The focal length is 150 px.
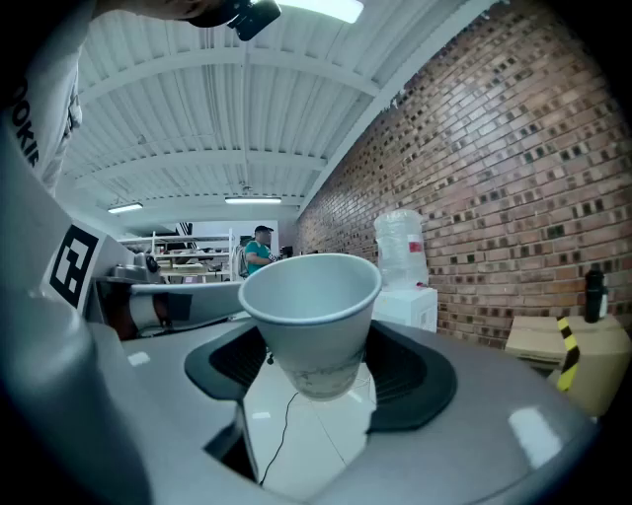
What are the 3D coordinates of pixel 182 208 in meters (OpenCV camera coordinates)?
(-3.303, -0.998, 2.861)

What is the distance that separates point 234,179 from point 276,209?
4.476ft

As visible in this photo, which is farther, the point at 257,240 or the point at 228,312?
the point at 257,240

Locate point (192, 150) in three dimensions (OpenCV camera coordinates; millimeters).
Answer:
(-1913, -1518, 1633)

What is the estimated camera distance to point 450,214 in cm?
69.7

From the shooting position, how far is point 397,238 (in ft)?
2.355

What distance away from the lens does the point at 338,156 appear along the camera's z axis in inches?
74.68

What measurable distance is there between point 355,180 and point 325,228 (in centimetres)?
100.7

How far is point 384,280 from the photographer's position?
31.95 inches

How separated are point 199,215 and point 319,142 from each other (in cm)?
320.3

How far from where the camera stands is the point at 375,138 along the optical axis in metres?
1.206

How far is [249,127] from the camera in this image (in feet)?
5.117

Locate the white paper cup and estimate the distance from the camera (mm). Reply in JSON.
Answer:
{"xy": [311, 297], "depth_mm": 98}

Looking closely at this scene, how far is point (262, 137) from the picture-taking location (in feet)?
5.771

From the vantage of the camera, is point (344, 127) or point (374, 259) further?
point (344, 127)

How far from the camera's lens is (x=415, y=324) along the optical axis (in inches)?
23.25

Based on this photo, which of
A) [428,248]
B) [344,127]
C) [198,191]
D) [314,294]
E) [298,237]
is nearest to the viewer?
[314,294]

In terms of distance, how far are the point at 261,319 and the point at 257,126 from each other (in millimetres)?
2362
